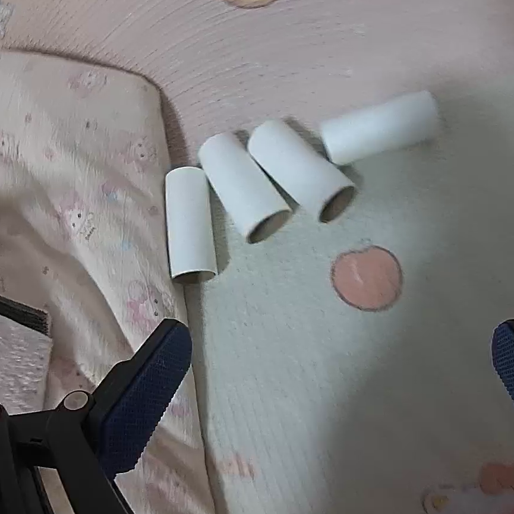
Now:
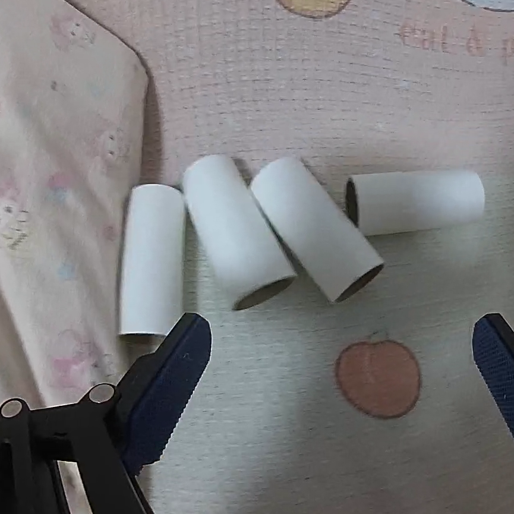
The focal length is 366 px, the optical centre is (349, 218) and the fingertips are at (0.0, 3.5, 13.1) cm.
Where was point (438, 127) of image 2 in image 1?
[401, 58]
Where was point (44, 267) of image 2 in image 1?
[111, 245]
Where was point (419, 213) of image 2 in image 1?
[380, 139]
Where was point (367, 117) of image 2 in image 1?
[335, 68]
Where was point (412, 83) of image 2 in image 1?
[366, 28]
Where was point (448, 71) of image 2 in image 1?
[398, 7]
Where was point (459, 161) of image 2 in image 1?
[424, 84]
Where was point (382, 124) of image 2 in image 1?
[349, 70]
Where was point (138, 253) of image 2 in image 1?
[176, 219]
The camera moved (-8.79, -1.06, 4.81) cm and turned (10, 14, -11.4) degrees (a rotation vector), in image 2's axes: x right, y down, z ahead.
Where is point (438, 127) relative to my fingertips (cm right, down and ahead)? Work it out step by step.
Match in image 1: (401, 58)
Lens distortion: large, but it has little effect on this depth
With the camera's turn undone = (401, 58) rotated by (-10, -14, 11.4) degrees = (334, 134)
Shift in x = 334 - 438 = -104 px
Pixels from centre = 334 - 349 = -15 px
Depth = (focal length × move right - pixels from centre × move ahead) / shift = (366 × (-8.79) - (-15) × 4.81) / (-104) = (-3217.14 - (-72.15)) / (-104) = -3144.99 / (-104) = 30.2 cm
Right of the camera ≈ 7.6 cm
Down from the camera ≈ -7.8 cm
Offset = (right, down, depth) - fingertips = (7.6, -7.8, 30.2) - (0.0, 3.5, 13.1) = (7.6, -11.3, 17.1) cm
Would closing now pinch that exact spot? no
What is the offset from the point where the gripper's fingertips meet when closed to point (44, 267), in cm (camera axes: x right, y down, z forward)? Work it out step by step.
Match in image 1: (111, 245)
Lens distortion: too large to triangulate
Depth by eye ≈ 15.0 cm
Right of the camera ≈ -17.0 cm
Down from the camera ≈ 2.7 cm
Offset = (right, down, depth) - fingertips = (-17.0, 2.7, 15.0) - (0.0, 3.5, 13.1) = (-17.0, -0.8, 1.9) cm
Would closing now pinch that exact spot? no
